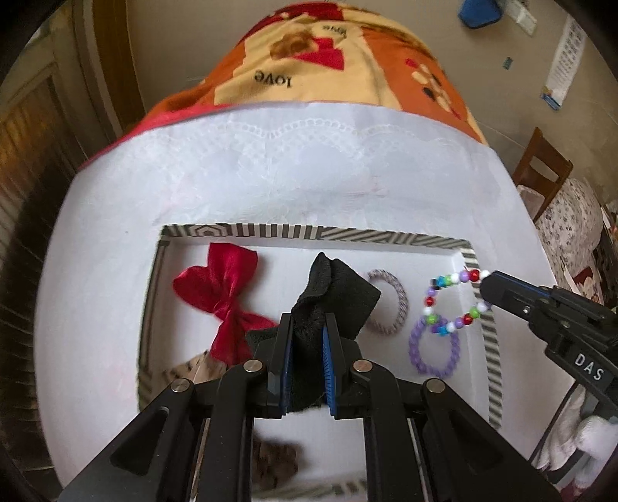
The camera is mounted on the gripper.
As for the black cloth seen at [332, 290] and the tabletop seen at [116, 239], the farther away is the tabletop.
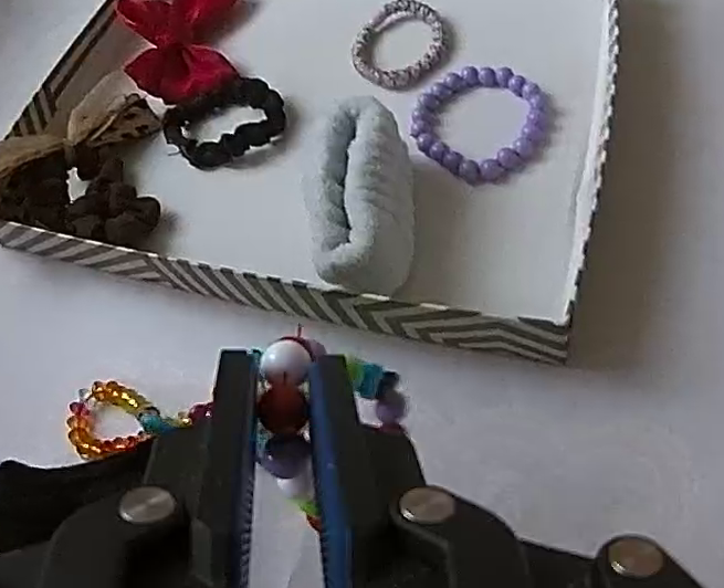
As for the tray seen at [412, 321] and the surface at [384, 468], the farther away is the tray seen at [412, 321].
